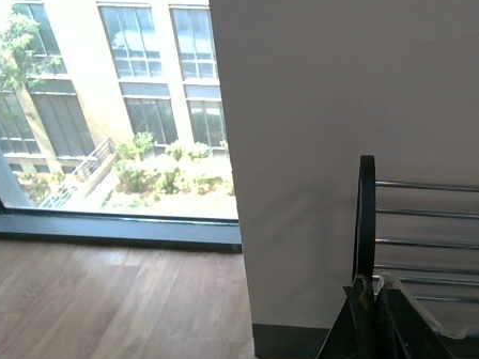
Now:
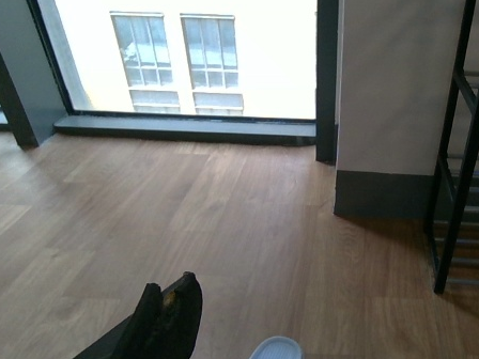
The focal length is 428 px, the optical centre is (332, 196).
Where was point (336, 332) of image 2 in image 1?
hidden
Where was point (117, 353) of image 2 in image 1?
on the gripper
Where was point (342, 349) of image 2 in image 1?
out of view
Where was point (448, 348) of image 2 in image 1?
out of view
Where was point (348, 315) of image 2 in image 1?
hidden
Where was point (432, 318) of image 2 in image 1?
hidden
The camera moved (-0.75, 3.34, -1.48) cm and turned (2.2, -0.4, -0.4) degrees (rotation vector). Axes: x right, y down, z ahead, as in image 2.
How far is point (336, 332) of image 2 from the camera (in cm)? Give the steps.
Match in image 1: hidden, so can't triangulate
Depth: about 71.0 cm
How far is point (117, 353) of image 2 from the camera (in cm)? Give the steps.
Match in image 1: it moves with the camera, so can't triangulate
Depth: about 7.0 cm
